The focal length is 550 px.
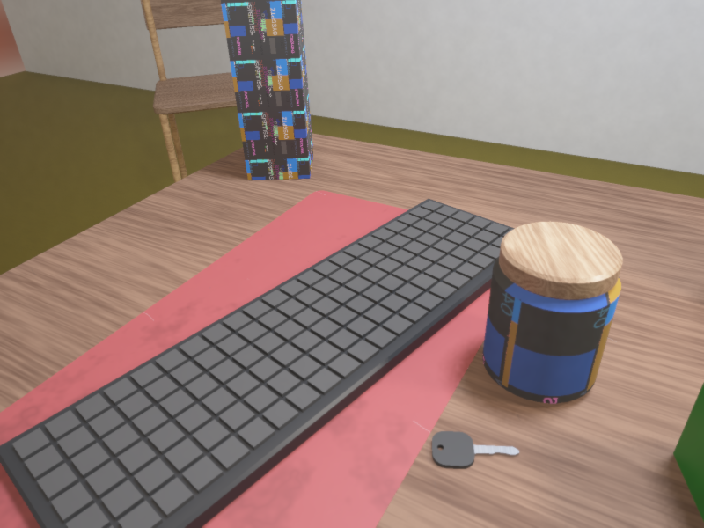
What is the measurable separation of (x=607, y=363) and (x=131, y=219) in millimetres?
488

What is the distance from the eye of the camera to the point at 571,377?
342 mm

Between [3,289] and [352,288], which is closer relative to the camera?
[352,288]

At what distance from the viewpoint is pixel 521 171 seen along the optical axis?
0.670 meters

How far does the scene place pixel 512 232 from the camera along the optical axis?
13.82 inches

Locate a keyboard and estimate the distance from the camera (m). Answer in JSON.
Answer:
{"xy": [253, 380], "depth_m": 0.365}

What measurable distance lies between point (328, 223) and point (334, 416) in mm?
264

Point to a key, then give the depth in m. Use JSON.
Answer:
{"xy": [463, 450], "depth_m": 0.329}

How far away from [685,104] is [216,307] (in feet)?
8.161

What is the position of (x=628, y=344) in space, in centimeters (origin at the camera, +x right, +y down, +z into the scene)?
(20.4, 5.9, 40.5)

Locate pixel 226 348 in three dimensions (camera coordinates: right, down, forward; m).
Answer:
(-0.089, 0.060, 0.392)

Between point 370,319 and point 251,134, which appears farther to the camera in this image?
point 251,134

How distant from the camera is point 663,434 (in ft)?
1.106

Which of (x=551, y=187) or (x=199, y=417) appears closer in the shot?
(x=199, y=417)

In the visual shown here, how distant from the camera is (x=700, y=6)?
83.62 inches

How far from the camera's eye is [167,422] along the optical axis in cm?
34.1

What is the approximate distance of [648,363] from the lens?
0.388 meters

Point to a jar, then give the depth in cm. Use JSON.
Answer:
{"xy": [551, 310], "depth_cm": 31.5}

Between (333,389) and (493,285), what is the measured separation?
12.3cm

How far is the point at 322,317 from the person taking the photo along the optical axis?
0.420m
